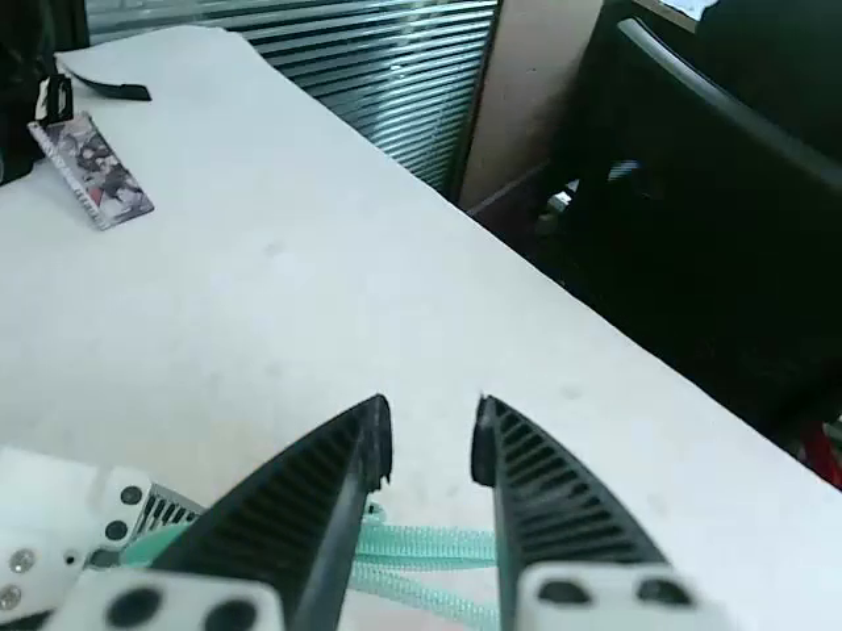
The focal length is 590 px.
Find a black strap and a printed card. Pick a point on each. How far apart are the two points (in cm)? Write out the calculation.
Black strap: at (111, 88), depth ≈ 60.5 cm
Printed card: at (100, 171), depth ≈ 50.0 cm
Difference in the image plane ≈ 12.0 cm
Depth difference = 60.5 − 50.0 = 10.5 cm
Distance = √(difference in the image plane² + depth difference²) = √(12.0² + 10.5²) = 15.9 cm
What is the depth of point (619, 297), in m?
0.792
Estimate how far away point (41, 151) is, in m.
0.507
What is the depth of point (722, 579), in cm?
43.9
